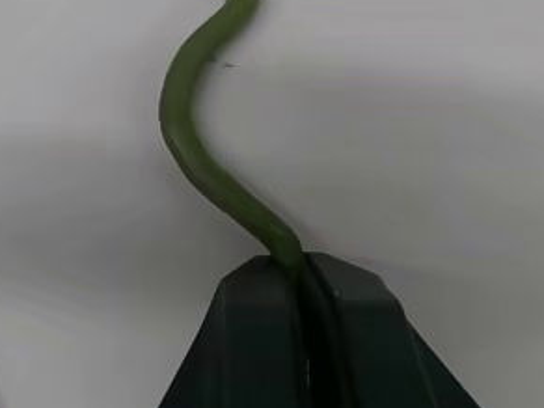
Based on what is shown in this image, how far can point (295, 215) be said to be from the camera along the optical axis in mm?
99

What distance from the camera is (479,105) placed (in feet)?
0.347

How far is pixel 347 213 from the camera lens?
101 mm

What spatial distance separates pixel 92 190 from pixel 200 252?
16 millimetres

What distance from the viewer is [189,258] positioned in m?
0.097

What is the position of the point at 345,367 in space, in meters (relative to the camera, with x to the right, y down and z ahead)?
(0.007, 0.016, 0.071)

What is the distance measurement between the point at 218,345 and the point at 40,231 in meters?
0.036

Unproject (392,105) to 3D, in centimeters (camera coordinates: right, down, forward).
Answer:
(1.6, -1.4, 10.3)

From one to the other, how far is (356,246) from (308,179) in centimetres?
1.1

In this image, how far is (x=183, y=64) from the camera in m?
0.095

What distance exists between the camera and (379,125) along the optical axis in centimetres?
10.2

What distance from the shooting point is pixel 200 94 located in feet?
0.320

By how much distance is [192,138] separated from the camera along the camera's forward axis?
0.094 metres

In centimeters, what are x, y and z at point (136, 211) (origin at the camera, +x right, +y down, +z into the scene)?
(-1.8, 0.1, 9.6)

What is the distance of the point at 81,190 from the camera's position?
95mm
